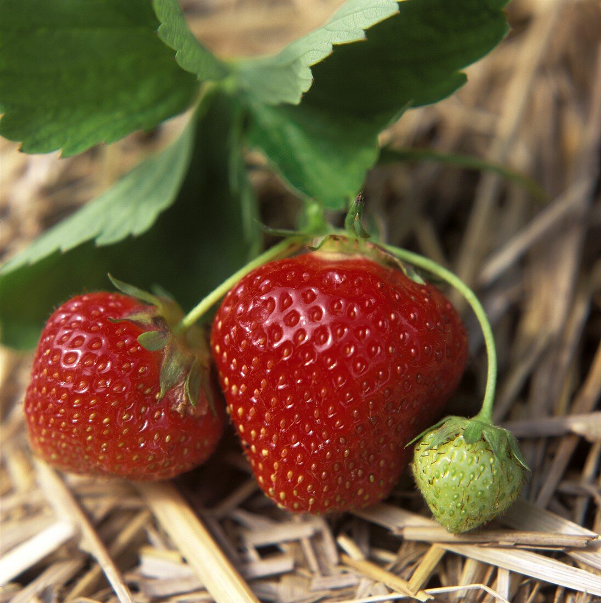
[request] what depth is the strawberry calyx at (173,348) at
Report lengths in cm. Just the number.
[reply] 15.0
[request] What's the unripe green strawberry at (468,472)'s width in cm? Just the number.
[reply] 1.6
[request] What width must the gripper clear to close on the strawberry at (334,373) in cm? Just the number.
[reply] 4.0
